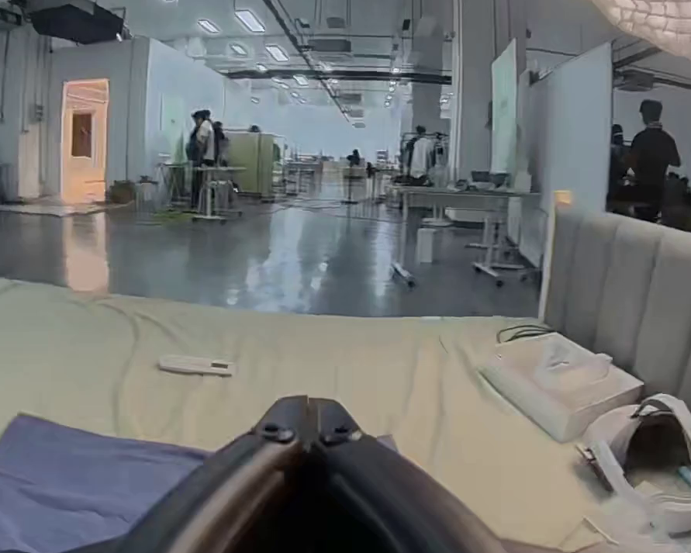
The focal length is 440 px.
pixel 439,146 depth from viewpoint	657.0 centimetres
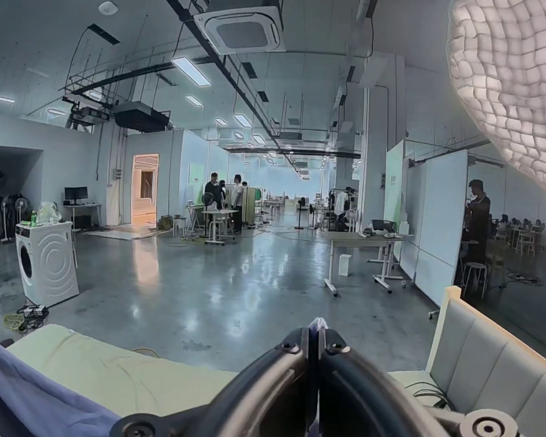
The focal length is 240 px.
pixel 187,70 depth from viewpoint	387.4 centimetres
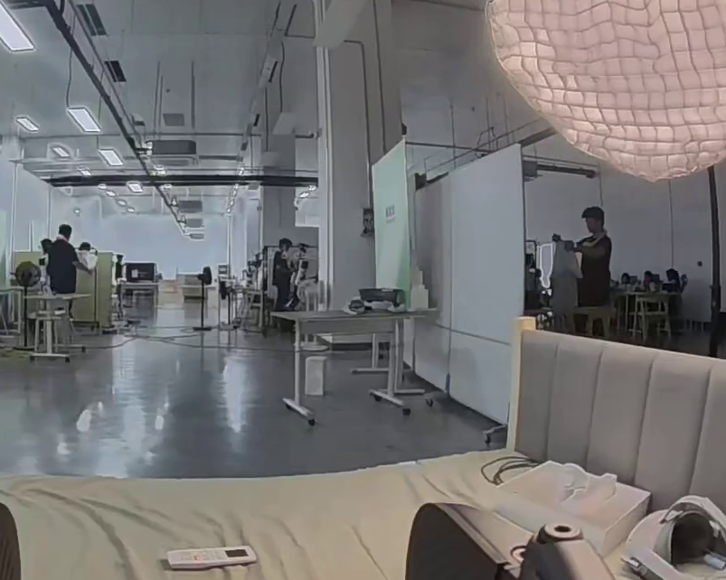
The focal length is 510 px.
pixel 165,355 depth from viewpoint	551.8 centimetres
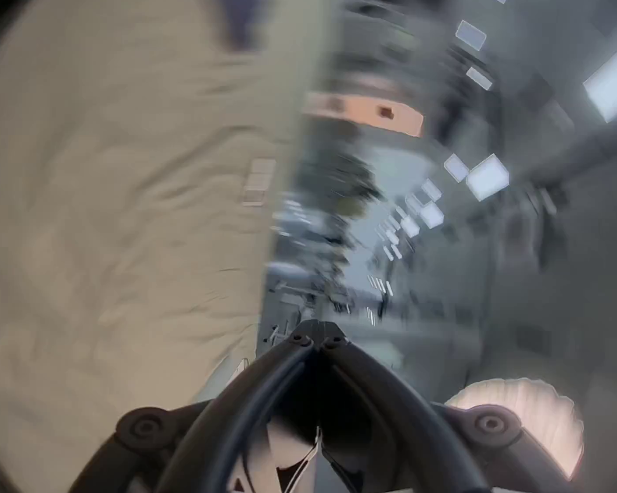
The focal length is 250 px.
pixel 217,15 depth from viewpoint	30.7 centimetres
